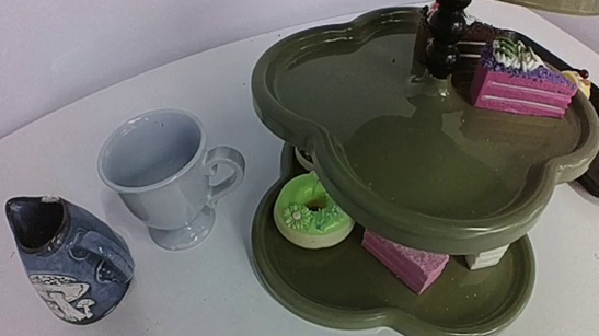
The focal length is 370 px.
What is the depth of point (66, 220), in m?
0.216
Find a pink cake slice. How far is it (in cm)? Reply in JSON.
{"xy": [417, 267], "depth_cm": 27.4}
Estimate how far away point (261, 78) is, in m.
0.227
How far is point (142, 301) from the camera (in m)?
0.271
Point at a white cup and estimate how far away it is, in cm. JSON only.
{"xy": [157, 161], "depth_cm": 29.1}
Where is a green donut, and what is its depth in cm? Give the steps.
Location: (308, 216)
Edges: (284, 186), (331, 245)
Apparent size = √((331 − 284)² + (245 − 186)²) = 75 px
Actual size ≈ 6.4 cm
Depth = focal length × actual size / apparent size = 370 × 6.4 / 75 = 31.6 cm
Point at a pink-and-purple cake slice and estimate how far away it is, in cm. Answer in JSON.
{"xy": [515, 83], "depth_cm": 21.5}
